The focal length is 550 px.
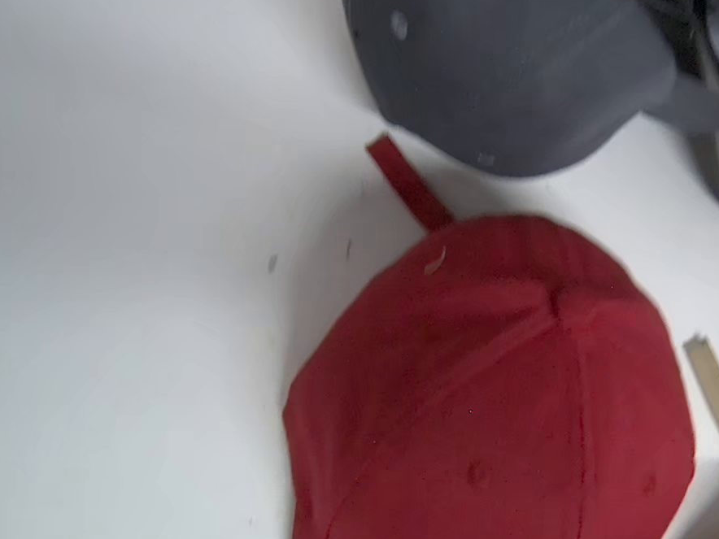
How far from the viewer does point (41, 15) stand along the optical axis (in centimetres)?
32.0

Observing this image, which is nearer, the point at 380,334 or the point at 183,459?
the point at 380,334

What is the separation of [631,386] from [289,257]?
18.2 centimetres

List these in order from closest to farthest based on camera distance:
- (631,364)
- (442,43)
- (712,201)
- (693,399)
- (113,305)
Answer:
1. (631,364)
2. (442,43)
3. (113,305)
4. (693,399)
5. (712,201)

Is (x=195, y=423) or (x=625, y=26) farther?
(x=195, y=423)

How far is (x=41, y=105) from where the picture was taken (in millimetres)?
304

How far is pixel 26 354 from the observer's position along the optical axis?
26.8cm

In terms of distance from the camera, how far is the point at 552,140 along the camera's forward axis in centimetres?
23.7

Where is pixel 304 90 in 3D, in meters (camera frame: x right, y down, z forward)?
(-0.027, -0.097, 0.335)

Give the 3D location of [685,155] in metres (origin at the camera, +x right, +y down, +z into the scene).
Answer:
(0.252, -0.084, 0.383)

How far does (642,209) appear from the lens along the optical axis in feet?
1.173

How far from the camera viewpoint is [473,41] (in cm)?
22.1

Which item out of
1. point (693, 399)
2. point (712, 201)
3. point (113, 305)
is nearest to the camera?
point (113, 305)

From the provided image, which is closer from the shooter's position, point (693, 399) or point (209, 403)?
point (209, 403)

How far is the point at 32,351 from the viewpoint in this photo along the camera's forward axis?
0.881 feet

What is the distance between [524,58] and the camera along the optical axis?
0.215 m

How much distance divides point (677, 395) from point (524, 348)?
0.073 meters

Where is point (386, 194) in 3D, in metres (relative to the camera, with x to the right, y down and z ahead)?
(0.019, -0.041, 0.323)

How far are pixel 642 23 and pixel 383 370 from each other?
0.162 metres

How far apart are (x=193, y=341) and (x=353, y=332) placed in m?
0.094

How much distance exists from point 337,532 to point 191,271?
5.72 inches

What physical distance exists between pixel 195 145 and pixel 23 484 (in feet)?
0.530

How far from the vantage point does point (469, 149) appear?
26.2cm
